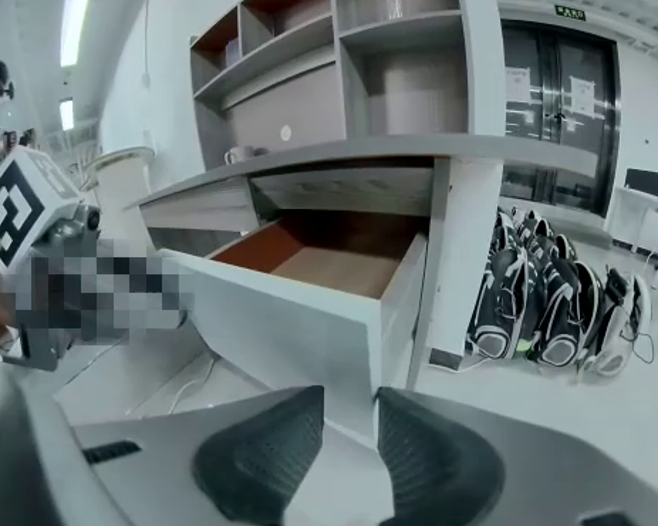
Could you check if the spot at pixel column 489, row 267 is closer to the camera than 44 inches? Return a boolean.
True
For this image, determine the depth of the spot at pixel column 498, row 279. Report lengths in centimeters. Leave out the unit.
60.0
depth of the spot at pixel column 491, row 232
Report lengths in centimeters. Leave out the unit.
43.3
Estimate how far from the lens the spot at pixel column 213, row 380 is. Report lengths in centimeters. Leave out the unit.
76.8
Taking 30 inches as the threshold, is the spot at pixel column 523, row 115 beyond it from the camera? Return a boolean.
True
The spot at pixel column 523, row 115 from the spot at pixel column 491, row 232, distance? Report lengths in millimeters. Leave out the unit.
2976
